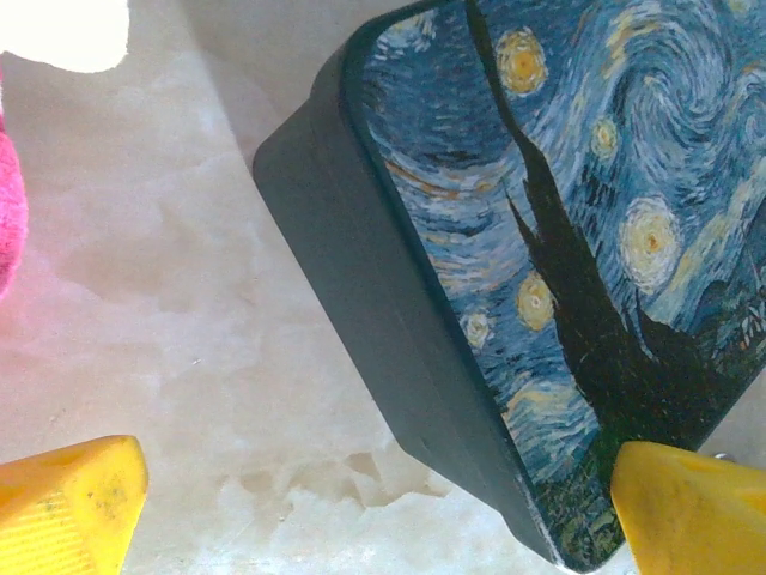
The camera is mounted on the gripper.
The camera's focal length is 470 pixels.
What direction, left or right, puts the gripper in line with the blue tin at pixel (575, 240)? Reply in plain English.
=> In the photo, the blue tin at pixel (575, 240) is found to the right of the gripper.
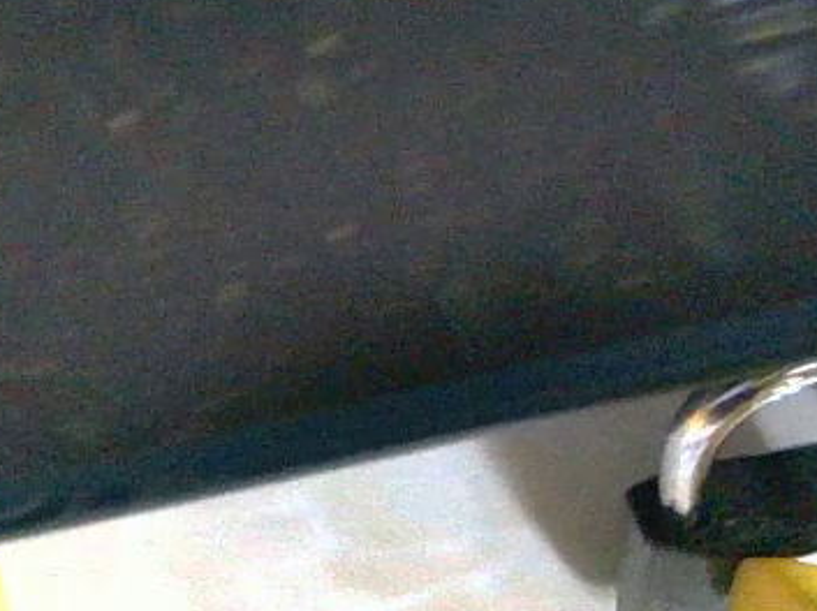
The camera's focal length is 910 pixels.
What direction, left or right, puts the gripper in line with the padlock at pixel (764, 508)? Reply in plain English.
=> In the photo, the padlock at pixel (764, 508) is found to the right of the gripper.
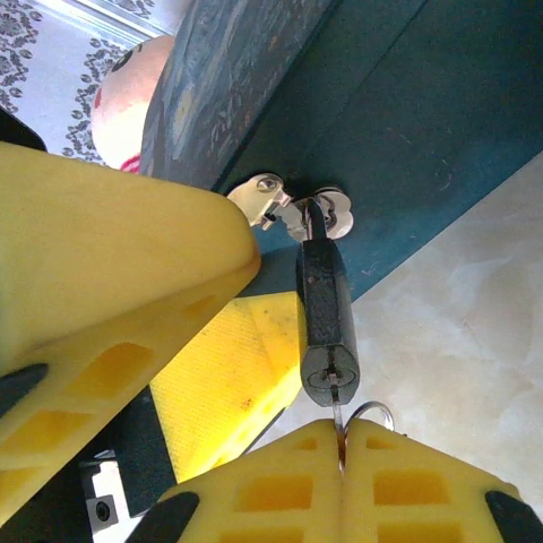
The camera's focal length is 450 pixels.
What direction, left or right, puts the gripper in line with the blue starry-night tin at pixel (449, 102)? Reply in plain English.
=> In the photo, the blue starry-night tin at pixel (449, 102) is found to the right of the gripper.
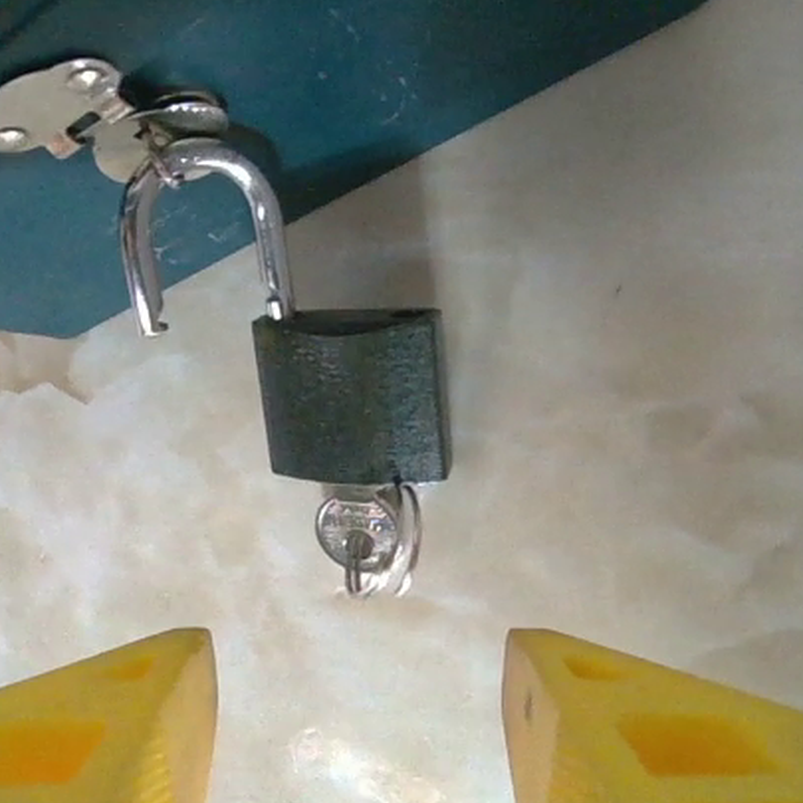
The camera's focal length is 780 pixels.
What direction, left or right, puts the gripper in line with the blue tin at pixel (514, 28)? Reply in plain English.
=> In the photo, the blue tin at pixel (514, 28) is found to the right of the gripper.
